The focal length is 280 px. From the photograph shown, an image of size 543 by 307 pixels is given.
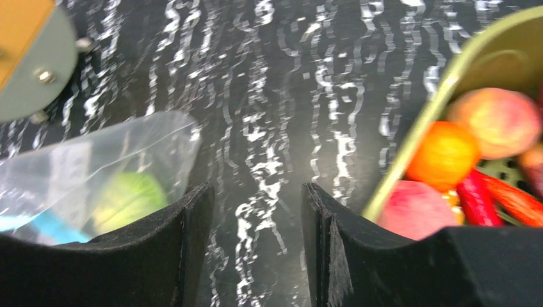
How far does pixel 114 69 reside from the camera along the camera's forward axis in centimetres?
49.7

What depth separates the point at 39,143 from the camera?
0.509m

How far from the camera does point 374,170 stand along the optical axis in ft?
1.194

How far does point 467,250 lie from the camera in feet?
0.110

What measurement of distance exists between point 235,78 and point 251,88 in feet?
0.107

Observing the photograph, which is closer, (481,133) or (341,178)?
(481,133)

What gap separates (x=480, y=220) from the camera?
283 mm

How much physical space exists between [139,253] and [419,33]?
43.8 centimetres

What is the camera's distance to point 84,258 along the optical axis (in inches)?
1.73

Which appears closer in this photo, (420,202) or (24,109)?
(420,202)

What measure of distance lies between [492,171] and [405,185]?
147mm

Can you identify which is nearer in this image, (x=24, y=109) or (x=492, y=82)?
(x=492, y=82)

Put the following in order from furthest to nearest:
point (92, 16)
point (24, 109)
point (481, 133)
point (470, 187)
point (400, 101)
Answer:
point (92, 16) → point (24, 109) → point (400, 101) → point (470, 187) → point (481, 133)

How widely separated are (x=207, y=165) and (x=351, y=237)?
0.368m

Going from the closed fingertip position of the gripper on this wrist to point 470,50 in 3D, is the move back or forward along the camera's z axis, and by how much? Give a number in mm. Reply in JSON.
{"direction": "forward", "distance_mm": 52}

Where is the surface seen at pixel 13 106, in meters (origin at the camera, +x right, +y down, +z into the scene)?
(-0.413, -0.080, 0.440)

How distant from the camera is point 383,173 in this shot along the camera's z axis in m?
0.361

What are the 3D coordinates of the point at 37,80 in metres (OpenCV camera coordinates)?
(-0.382, -0.123, 0.448)

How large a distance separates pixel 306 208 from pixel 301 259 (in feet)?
0.862

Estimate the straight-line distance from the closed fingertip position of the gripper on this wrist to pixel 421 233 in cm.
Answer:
16.4

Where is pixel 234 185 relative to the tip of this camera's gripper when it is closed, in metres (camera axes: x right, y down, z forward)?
(-0.047, 0.026, 0.257)

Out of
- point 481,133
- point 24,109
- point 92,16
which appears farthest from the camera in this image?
point 92,16

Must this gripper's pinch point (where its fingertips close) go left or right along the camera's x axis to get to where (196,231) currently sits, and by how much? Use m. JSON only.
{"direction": "left", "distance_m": 0.022}

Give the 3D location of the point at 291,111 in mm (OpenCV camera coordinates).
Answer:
(28, -65, 405)

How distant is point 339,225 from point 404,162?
5.43 inches

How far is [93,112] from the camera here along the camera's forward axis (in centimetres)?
49.1

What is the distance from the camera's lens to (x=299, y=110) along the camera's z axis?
402mm
